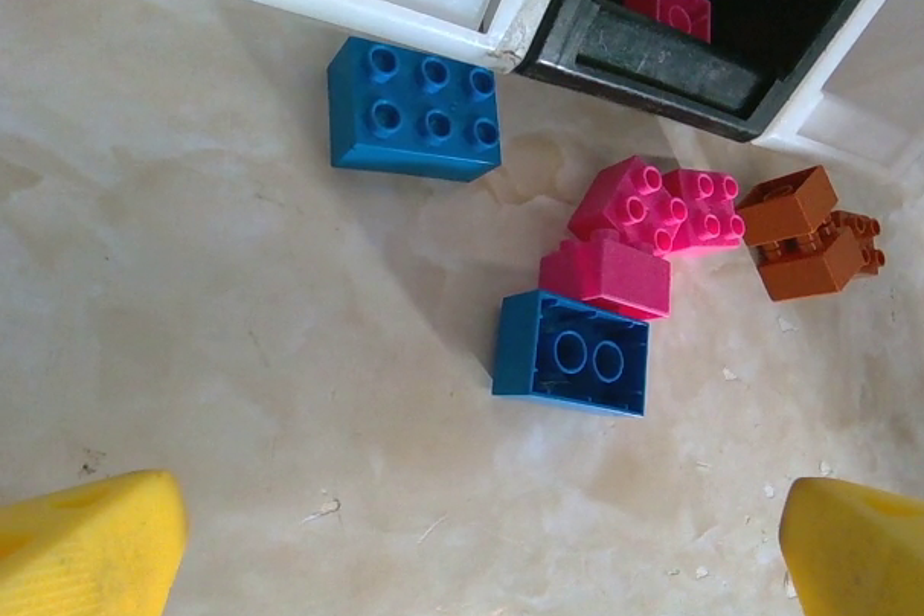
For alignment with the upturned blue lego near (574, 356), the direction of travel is right.
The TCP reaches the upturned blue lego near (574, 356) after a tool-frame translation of 2.8 cm to the right, 2.9 cm down and 9.0 cm forward.
